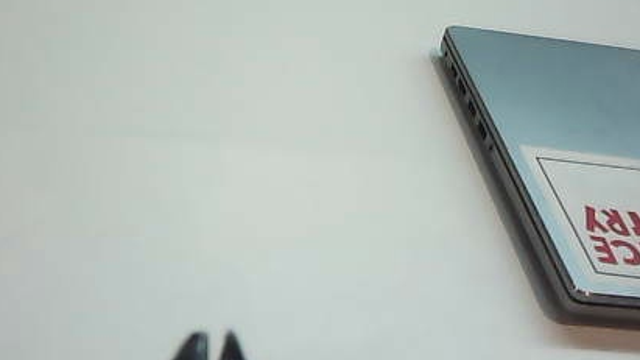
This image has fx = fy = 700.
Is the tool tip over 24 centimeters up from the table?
No.
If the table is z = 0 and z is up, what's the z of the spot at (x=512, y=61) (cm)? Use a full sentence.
The spot at (x=512, y=61) is 2.1 centimeters above the table.
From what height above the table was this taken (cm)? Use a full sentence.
The camera is 22.6 centimeters above the table.
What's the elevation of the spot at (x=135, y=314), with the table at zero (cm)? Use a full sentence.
Measured up from the table, the spot at (x=135, y=314) is at 0.0 centimeters.
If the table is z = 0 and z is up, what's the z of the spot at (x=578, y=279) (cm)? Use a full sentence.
Measured up from the table, the spot at (x=578, y=279) is at 2.0 centimeters.
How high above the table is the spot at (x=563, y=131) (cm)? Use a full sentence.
Relative to the table, the height of the spot at (x=563, y=131) is 2.1 centimeters.
